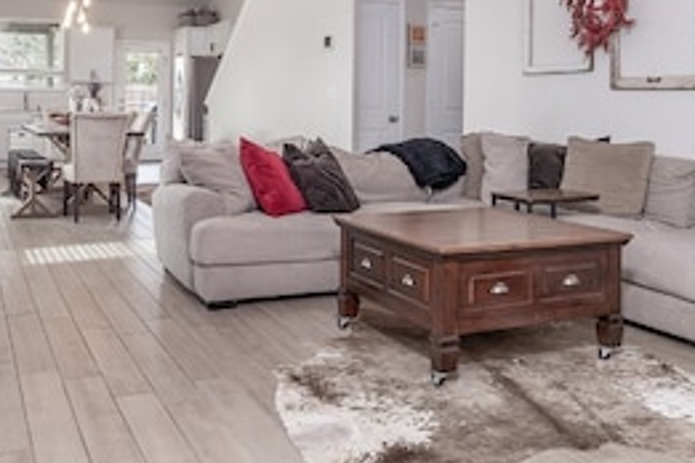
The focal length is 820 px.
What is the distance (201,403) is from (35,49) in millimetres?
10997

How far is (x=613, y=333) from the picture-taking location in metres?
3.73

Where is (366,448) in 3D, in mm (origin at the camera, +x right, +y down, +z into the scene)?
(59, 681, 2758)

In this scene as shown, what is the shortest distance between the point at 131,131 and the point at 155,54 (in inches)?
241

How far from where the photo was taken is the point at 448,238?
345cm

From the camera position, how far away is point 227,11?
41.8 feet

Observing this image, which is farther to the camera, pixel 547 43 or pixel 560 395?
pixel 547 43

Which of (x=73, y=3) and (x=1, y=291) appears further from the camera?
(x=73, y=3)

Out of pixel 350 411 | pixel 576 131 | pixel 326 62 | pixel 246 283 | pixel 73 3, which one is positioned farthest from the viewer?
pixel 73 3

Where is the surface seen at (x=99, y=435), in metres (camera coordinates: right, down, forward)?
(-0.83, 0.67, 2.87)

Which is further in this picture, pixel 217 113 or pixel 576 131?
pixel 217 113

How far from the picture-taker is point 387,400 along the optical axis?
3.17 m

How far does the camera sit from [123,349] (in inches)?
149

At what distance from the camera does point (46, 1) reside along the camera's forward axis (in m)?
12.6

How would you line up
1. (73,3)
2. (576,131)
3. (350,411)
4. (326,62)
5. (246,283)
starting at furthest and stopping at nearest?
(73,3)
(326,62)
(576,131)
(246,283)
(350,411)

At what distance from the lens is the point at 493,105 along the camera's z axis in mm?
6565

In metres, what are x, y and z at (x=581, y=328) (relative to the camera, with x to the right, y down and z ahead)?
(1.18, 0.47, 4.22)

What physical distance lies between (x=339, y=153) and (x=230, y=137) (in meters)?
4.14

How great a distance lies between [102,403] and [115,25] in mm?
11157

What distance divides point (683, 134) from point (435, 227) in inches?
86.4

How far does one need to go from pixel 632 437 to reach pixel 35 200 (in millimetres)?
6458

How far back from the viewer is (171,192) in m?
4.84

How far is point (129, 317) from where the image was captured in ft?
14.1
